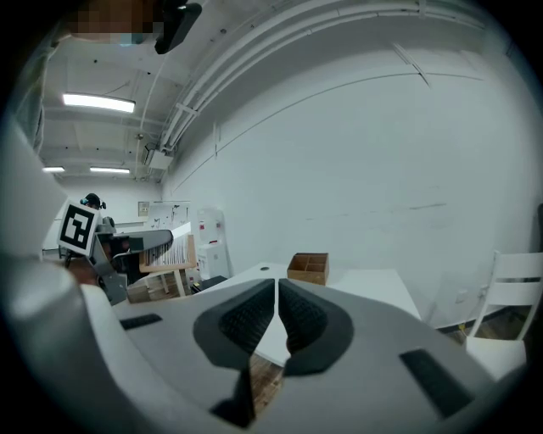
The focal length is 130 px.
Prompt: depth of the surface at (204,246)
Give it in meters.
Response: 1.46

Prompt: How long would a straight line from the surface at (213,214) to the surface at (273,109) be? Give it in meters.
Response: 1.42

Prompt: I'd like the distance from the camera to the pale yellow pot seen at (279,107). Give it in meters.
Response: Not in the image.

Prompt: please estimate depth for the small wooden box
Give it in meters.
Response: 0.61

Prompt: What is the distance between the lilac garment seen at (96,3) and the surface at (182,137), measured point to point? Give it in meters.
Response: Lilac garment not visible.

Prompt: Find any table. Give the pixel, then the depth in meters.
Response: (372,285), 0.45 m

